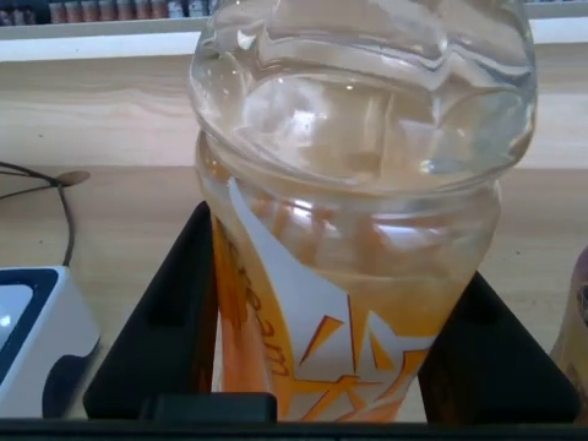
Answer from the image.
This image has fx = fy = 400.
**Question:** I want to know how far the spot at x=143, y=44 is from the camera. Use m.
**Answer:** 0.357

**Question:** How far back is the spot at x=569, y=348 relative to the spot at x=486, y=342, as seen by the camera (m)?
**Answer:** 0.076

**Question:** Tell me the distance from the viewpoint to the spot at x=179, y=90. Use m.
**Answer:** 0.477

**Question:** Distance from the spot at x=569, y=348 to the spot at x=143, y=44 (m)?
**Answer:** 0.374

**Question:** The spot at x=131, y=54 further away than the spot at x=526, y=353?
**Answer:** Yes

**Question:** does the camera sit more than 0.4 m from the spot at x=48, y=192
**Answer:** Yes

